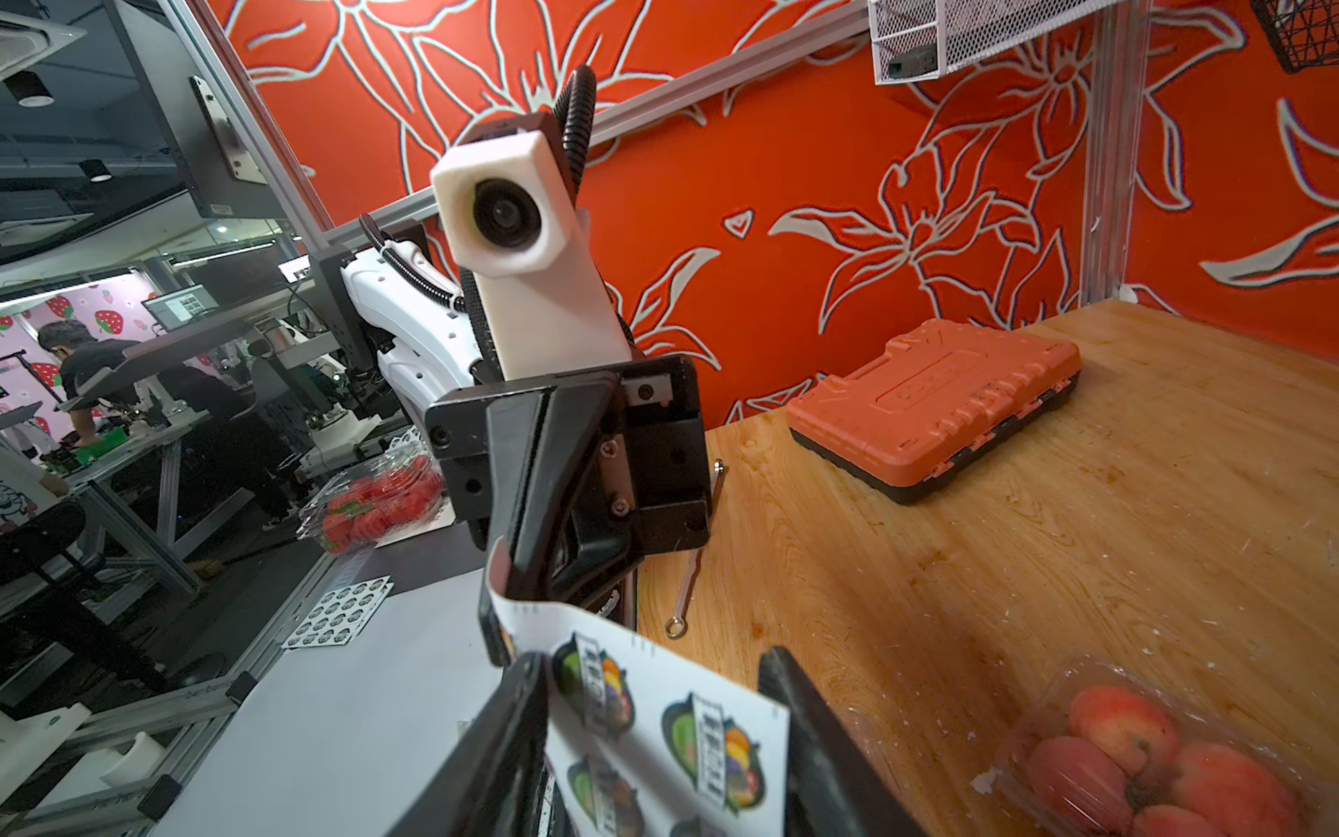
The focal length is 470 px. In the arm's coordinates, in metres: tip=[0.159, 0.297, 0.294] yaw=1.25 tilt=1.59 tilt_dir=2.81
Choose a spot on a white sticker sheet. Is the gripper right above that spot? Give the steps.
White sticker sheet: pixel (667, 742)
Going straight down, the gripper lands: below the picture
Gap right in the picture ≈ 0.003 m
Gap up in the picture ≈ -0.016 m (as if seen from straight overhead; perspective puts the point's pixel above the landing spot)
Picture right, in the arm's axes = (cos(yaw), sin(yaw)) = (cos(1.25), sin(1.25)) = (0.315, 0.949)
Picture up, in the arm's axes = (-sin(yaw), cos(yaw)) = (-0.949, 0.315)
Move = gap right * picture right + gap up * picture up = 0.003 * (0.315, 0.949) + (-0.016) * (-0.949, 0.315) = (0.016, -0.002) m
Target = tip + move = (0.159, 0.297) + (0.016, -0.002) = (0.175, 0.295) m
Distance to move = sqrt(0.016^2 + (-0.002)^2) = 0.016 m
Lined up (within 0.02 m)? 0.016 < 0.02, so yes
